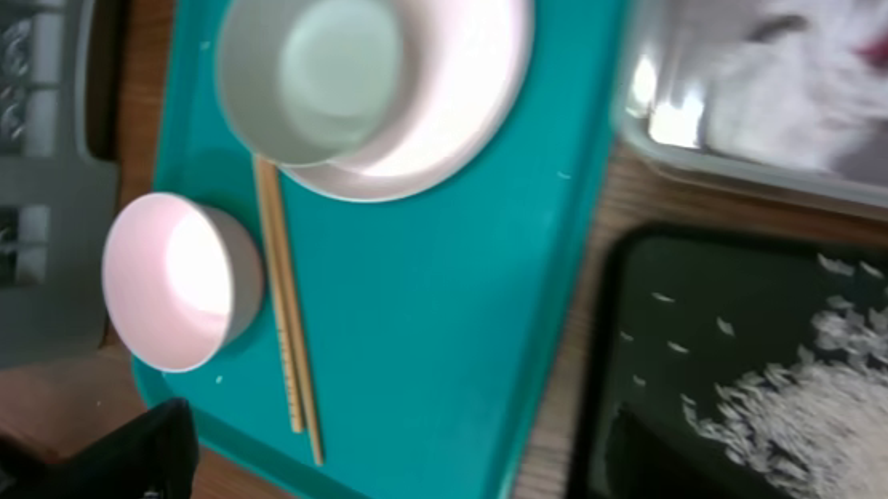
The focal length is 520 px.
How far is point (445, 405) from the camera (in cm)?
32.0
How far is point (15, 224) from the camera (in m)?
0.372
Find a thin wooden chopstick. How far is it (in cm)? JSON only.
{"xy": [284, 285], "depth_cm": 35.9}
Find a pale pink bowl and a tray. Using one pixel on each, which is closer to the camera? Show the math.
Pale pink bowl: at (181, 274), depth ≈ 39.2 cm
Tray: at (437, 272), depth ≈ 31.6 cm
Compare the depths: 31.6 < 39.2
Closer: tray
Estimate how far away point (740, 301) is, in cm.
25.1
